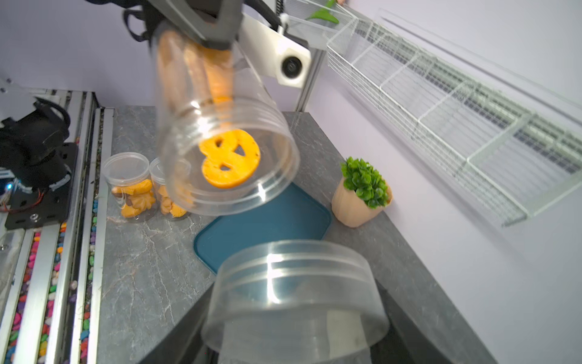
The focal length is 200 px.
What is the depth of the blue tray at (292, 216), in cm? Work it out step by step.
Physical size ~ 34.0 cm
Opposite edges: (193, 248), (323, 205)
Size in pixels = sqrt((323 - 193)**2 + (248 - 205)**2) = 137 px
Distance = focal length * physical size / size in pixels = 200 * 34.0 / 137 = 49.6 cm
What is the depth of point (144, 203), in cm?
39.5
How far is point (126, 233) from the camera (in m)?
0.39
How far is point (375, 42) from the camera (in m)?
0.60
